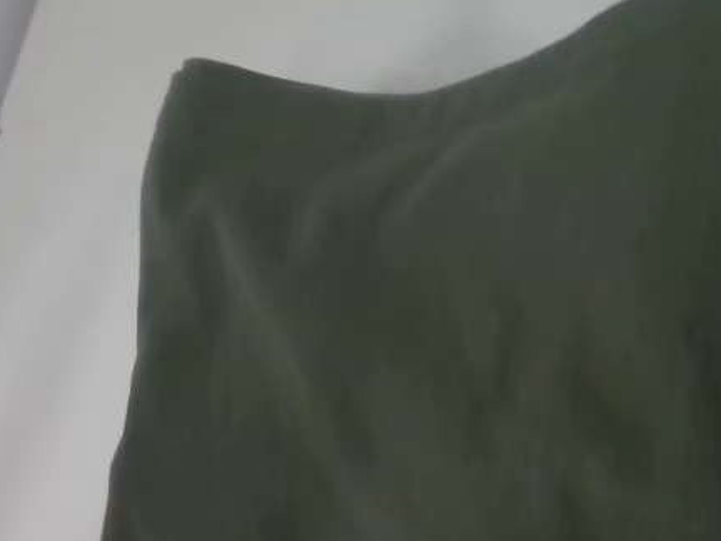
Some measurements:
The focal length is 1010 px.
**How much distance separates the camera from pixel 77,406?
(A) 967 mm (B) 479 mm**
B

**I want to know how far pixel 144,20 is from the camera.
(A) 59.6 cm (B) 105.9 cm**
A

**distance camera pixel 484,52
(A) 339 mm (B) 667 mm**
A

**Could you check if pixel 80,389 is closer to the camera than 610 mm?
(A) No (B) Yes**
B

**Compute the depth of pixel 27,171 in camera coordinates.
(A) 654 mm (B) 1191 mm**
A

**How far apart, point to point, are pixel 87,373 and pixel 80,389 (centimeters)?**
0.8 cm

